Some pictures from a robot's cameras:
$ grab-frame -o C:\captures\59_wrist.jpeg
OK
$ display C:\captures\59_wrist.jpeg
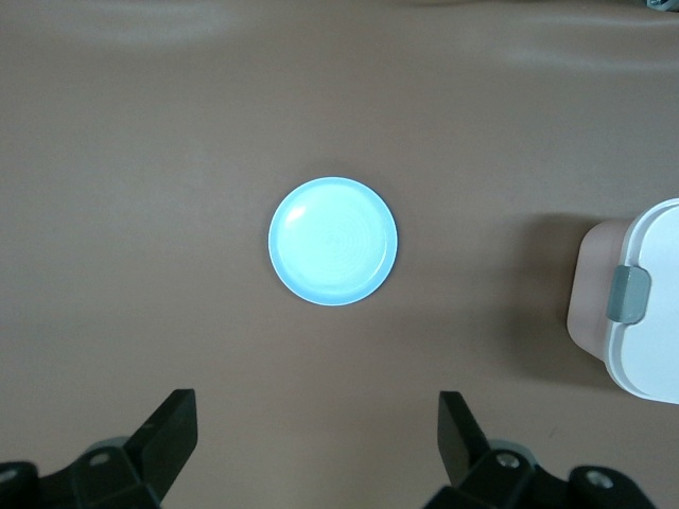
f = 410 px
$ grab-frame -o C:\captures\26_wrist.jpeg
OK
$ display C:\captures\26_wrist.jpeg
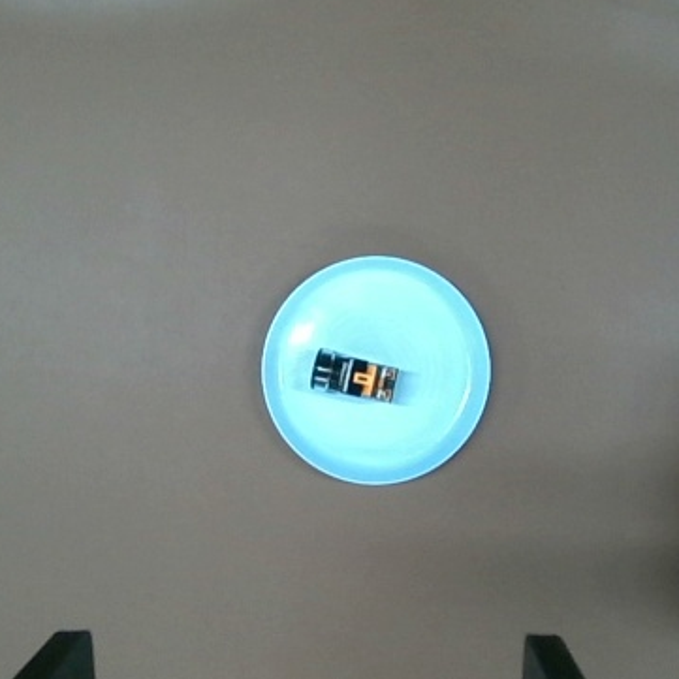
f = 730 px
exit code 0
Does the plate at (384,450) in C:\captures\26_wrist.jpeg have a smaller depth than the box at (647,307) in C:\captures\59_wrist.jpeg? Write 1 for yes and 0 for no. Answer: 0
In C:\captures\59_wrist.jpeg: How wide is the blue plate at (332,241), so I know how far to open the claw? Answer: 18.7 centimetres
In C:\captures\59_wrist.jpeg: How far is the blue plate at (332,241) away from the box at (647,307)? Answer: 39.8 centimetres
